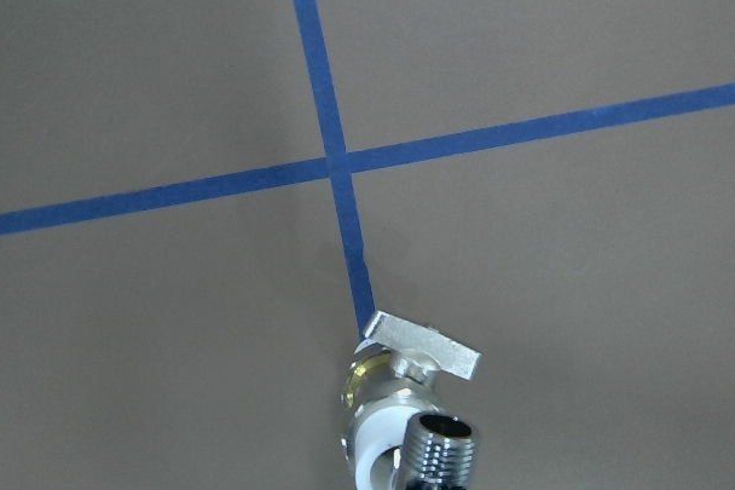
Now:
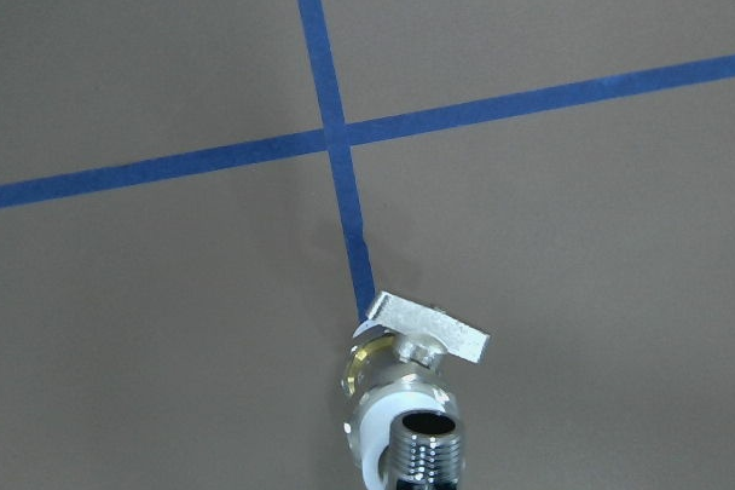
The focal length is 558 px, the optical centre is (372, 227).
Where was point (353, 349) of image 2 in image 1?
[352, 365]
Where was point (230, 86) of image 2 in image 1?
[237, 117]
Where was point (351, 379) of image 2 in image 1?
[350, 394]
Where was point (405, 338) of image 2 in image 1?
[400, 355]
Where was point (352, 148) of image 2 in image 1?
[353, 175]
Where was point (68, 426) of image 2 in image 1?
[81, 439]
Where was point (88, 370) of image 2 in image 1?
[101, 386]
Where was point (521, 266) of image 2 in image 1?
[514, 287]
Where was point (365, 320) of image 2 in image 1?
[364, 338]
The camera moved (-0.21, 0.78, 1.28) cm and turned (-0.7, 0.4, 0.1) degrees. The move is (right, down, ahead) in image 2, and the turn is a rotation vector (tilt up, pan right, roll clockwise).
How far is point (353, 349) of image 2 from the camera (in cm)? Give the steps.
Match in image 1: (352, 365)
Lens distortion: small
Without the rotation = (352, 365) rotated by (0.7, -0.4, -0.1) degrees = (348, 358)
Disparity in y = 358 − 349 = 9 px, too small to triangulate
Depth ≈ 24.8 cm
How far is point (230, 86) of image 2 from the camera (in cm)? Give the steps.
Match in image 1: (237, 117)
Lens distortion: small
Without the rotation = (237, 117) rotated by (0.7, -0.4, -0.1) degrees = (232, 110)
Disparity in y = 110 − 86 = 24 px
Pixels from centre = 110 − 227 = -117 px
Depth = (focal length × move down − pixels from centre × move ahead) ÷ disparity = (558 × 0.78 − (-117) × 1.28) ÷ 24 = (435.24 − (-149.76)) ÷ 24 = 585 ÷ 24 = 24.4 cm
